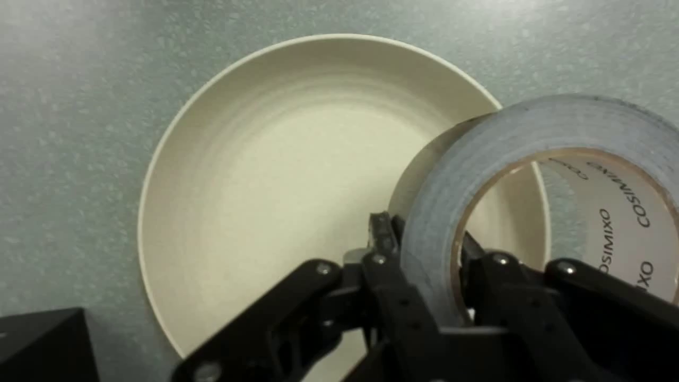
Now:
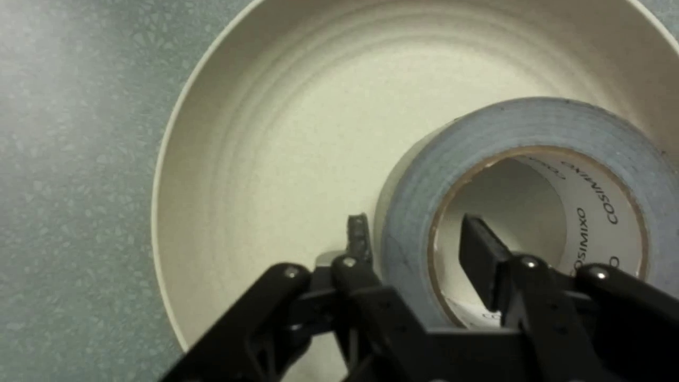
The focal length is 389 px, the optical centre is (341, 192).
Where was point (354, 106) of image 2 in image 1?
[317, 141]
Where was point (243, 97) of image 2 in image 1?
[233, 114]
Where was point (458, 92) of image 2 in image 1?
[395, 151]
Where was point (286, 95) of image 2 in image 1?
[267, 119]
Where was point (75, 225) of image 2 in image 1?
[77, 174]
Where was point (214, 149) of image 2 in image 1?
[201, 148]
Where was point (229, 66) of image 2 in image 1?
[227, 91]
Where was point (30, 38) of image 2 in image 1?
[70, 15]
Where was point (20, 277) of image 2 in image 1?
[23, 203]
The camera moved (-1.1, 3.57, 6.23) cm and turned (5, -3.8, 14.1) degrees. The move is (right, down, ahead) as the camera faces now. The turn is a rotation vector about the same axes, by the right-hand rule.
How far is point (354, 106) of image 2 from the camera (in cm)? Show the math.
In image 1: (317, 141)
Lens distortion: small
Corrected for the turn = (317, 141) rotated by (-5, 3.8, -14.1) degrees = (335, 179)
Parallax in y = 179 - 106 = 73 px
Pixels from centre = 179 - 192 = -13 px
Depth = (focal length * move down - pixels from centre * move ahead) / parallax = (389 * 3.57 - (-13) * 6.23) / 73 = (1388.73 - (-80.99)) / 73 = 1469.72 / 73 = 20.1 cm
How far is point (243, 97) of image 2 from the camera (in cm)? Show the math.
In image 1: (233, 114)
Lens distortion: small
Corrected for the turn = (233, 114) rotated by (-5, 3.8, -14.1) degrees = (250, 174)
Parallax in y = 174 - 97 = 77 px
Pixels from centre = 174 - 192 = -18 px
Depth = (focal length * move down - pixels from centre * move ahead) / parallax = (389 * 3.57 - (-18) * 6.23) / 77 = (1388.73 - (-112.14)) / 77 = 1500.87 / 77 = 19.5 cm
